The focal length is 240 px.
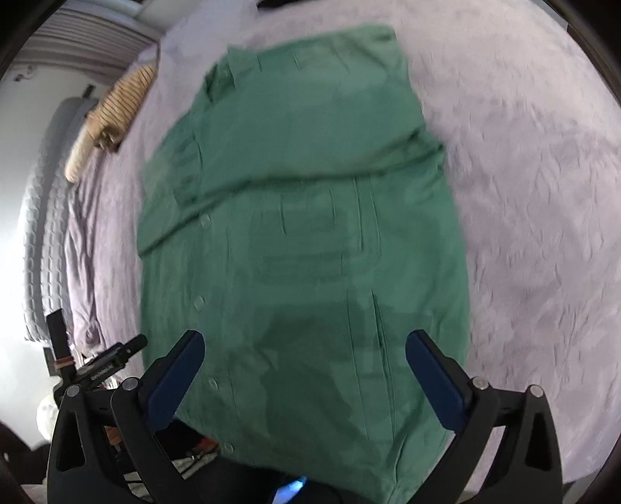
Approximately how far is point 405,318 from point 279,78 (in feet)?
1.065

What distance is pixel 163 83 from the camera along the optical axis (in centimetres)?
49.3

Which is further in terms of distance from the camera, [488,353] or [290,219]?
[290,219]

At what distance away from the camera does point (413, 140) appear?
0.583 ft

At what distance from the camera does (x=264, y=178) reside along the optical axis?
258 millimetres

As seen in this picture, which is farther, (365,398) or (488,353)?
(365,398)

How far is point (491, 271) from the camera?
0.150 metres

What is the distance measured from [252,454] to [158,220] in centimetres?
43.5

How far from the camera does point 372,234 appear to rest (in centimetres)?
20.6

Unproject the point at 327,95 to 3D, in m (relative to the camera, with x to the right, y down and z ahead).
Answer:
(0.025, -0.193, 0.227)

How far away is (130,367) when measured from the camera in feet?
1.561

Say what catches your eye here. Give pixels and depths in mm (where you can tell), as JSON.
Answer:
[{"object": "lilac bedspread", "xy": [536, 194]}, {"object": "shirt", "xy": [311, 240], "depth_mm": 238}, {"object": "folded striped beige garment", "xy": [113, 113]}]

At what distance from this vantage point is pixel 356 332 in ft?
0.660

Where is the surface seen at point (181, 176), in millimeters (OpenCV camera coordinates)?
(-217, -149, 359)

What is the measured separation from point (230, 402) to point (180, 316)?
0.153 meters

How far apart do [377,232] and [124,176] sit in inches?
30.72

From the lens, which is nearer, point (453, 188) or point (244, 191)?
point (453, 188)

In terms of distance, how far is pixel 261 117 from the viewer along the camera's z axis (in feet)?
0.856
